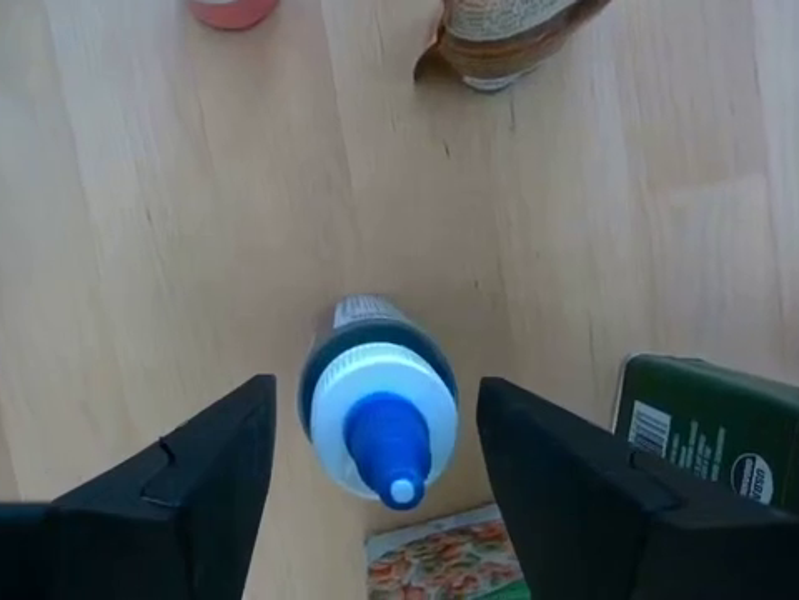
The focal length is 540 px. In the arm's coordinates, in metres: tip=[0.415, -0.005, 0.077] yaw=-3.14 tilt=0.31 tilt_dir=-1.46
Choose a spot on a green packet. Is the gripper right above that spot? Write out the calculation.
Green packet: at (748, 430)
Spot straight below the gripper: (376, 399)
Gap right in the image ≈ 0.094 m
Gap up in the image ≈ -0.013 m
Image right, in the arm's axes = (cos(yaw), sin(yaw)) = (cos(-3.14), sin(-3.14)) = (-1.000, -0.002)
Image up, in the arm's axes = (-sin(yaw), cos(yaw)) = (0.002, -1.000)
Move = gap right × image right + gap up × image up = 0.094 × (-1.000, -0.002) + (-0.013) × (0.002, -1.000) = (-0.094, 0.013) m
Goal = tip + move = (0.415, -0.005) + (-0.094, 0.013) = (0.321, 0.008) m
Distance to move = √((-0.094)² + 0.013²) = 0.095 m
Lined up (within 0.02 m)? 0.095 ≥ 0.02, so no
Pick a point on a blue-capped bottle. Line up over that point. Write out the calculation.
Blue-capped bottle: at (378, 389)
Spot straight below the gripper: (376, 399)
Gap right in the image ≈ 0.000 m
Gap up in the image ≈ 0.004 m
Image right, in the arm's axes = (cos(yaw), sin(yaw)) = (cos(-3.14), sin(-3.14)) = (-1.000, -0.002)
Image up, in the arm's axes = (-sin(yaw), cos(yaw)) = (0.002, -1.000)
Move = gap right × image right + gap up × image up = 0.000 × (-1.000, -0.002) + 0.004 × (0.002, -1.000) = (0.000, -0.004) m
Goal = tip + move = (0.415, -0.005) + (0.000, -0.004) = (0.415, -0.009) m
Distance to move = √(0.000² + (-0.004)²) = 0.004 m
Lined up before moving (within 0.02 m)? 0.004 < 0.02, so yes
